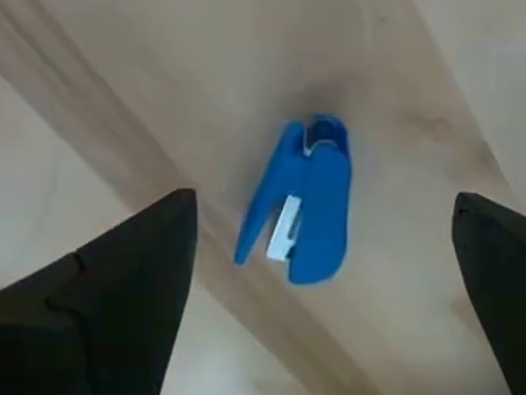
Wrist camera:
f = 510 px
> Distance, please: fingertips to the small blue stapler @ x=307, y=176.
about 9 millimetres
